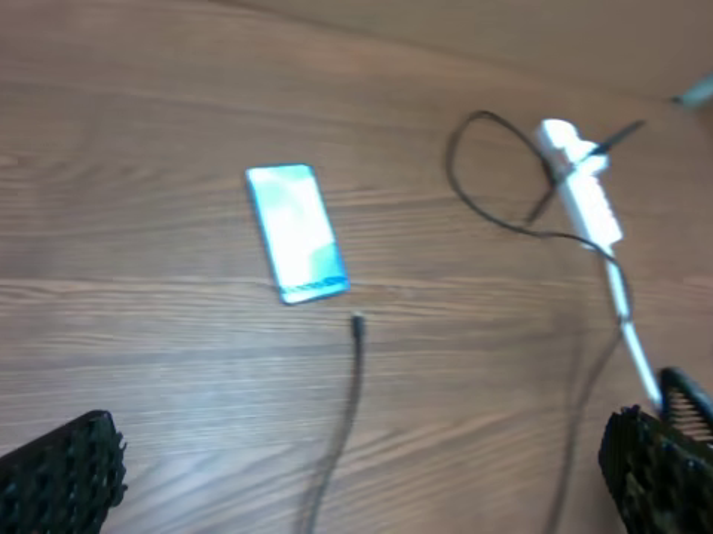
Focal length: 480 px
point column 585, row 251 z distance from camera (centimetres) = 69.7
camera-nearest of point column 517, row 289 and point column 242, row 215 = point column 242, row 215
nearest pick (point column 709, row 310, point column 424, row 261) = point column 424, row 261
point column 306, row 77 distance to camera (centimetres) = 61.4
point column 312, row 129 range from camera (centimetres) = 58.7
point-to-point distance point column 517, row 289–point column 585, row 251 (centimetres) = 15.5
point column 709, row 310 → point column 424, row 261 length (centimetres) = 51.4
